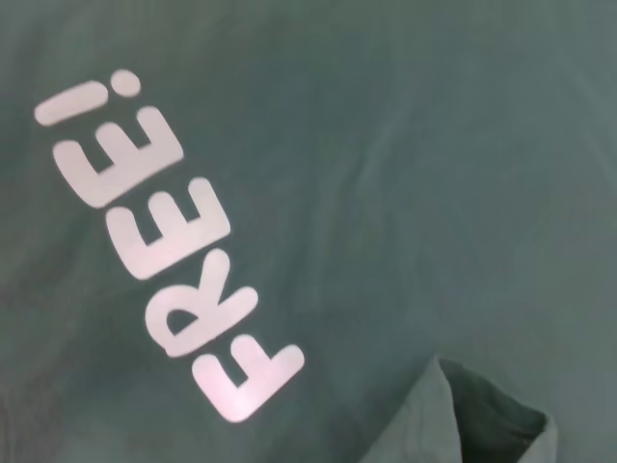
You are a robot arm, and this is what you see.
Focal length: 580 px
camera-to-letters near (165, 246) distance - 0.284 m
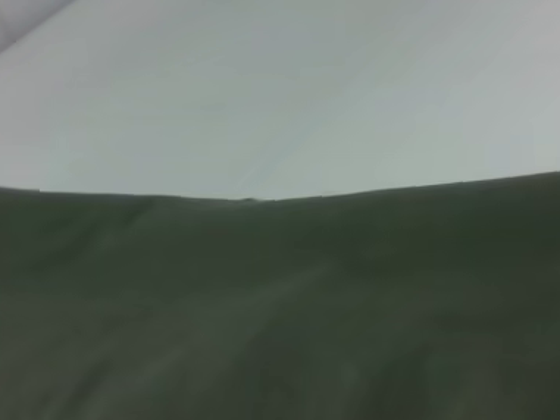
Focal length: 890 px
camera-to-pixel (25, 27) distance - 1.046 m
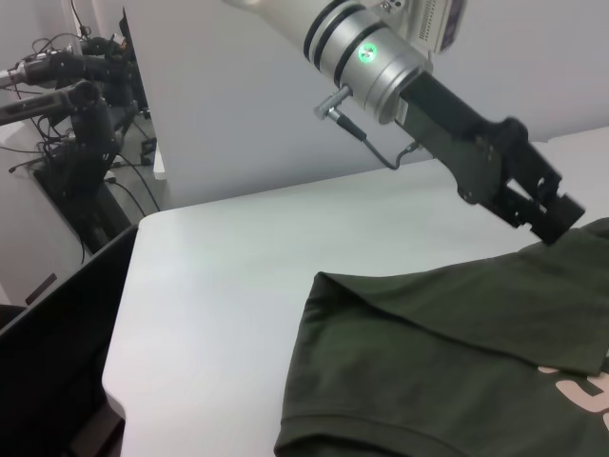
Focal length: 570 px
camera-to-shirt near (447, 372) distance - 0.400 m
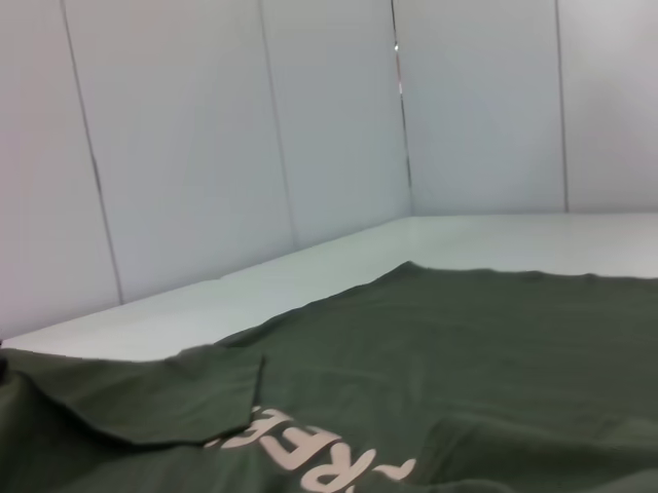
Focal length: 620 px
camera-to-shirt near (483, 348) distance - 0.583 m
